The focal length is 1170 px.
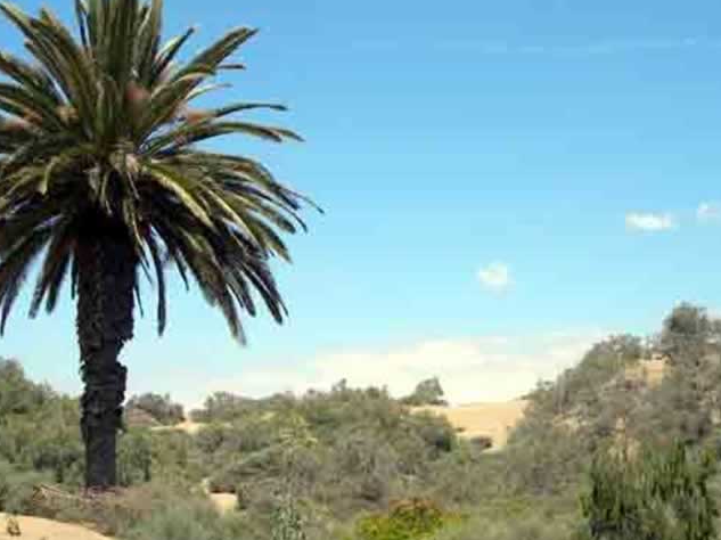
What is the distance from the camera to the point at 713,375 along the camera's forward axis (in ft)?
134

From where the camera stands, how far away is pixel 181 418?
63371mm

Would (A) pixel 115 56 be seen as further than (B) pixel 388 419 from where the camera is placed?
No

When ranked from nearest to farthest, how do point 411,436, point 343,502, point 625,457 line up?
point 625,457, point 343,502, point 411,436

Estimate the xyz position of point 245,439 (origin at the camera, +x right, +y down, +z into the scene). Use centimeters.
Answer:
(-434, 639, 4431)

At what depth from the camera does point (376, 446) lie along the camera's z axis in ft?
126

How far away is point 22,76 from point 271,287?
547 centimetres

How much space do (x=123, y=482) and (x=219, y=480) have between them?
8.32 meters

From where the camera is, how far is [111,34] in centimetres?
1938

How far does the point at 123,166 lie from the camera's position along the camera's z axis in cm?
1850

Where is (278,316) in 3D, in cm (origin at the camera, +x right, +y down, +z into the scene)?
(-148, 84, 2126)

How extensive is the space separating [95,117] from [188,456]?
23.8 meters

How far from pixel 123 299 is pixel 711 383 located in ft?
87.0

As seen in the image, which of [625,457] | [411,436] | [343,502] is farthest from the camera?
[411,436]

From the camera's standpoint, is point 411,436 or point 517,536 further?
point 411,436

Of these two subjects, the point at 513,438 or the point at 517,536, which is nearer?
the point at 517,536

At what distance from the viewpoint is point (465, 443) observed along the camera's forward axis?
46.8 metres

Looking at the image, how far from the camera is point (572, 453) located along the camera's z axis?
36.3 metres

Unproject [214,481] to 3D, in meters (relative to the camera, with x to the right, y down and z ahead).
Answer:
(-4.44, 6.44, 35.77)

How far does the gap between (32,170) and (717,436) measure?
24.2m

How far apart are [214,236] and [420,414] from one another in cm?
3069

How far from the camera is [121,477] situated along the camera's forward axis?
91.7ft

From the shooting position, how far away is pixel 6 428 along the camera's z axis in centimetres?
3225
